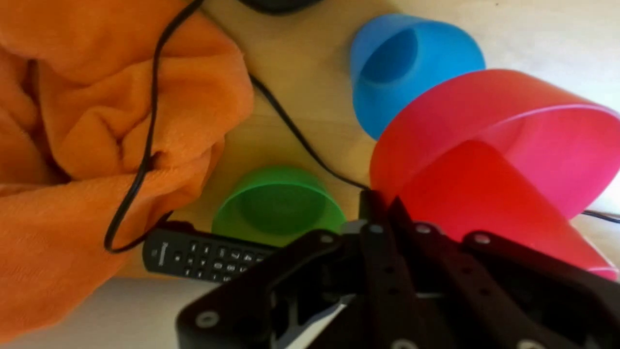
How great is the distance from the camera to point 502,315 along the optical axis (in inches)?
3.05

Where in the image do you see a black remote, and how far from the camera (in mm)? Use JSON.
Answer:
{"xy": [203, 254], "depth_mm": 287}

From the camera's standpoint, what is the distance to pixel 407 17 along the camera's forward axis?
23.7cm

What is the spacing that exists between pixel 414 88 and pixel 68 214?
0.255 m

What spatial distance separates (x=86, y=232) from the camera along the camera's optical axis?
0.744 feet

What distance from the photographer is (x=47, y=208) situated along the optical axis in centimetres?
20.6

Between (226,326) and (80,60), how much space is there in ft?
0.741

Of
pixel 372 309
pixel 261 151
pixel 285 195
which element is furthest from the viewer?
pixel 285 195

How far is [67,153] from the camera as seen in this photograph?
0.772 ft

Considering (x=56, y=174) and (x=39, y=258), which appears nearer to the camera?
(x=39, y=258)

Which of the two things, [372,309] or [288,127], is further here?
[288,127]

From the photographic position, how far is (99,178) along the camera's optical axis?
0.221m

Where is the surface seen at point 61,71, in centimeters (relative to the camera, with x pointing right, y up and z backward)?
(-16.4, 6.9, -23.3)

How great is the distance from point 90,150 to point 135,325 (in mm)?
196

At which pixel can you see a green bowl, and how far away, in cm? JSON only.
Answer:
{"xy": [278, 209], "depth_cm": 36.0}

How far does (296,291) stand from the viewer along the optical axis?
0.341 ft

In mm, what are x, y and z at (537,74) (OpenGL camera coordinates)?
(184, 83, -290)

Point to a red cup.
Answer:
(489, 194)

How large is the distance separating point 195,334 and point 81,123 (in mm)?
215

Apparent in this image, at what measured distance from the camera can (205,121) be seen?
9.48 inches
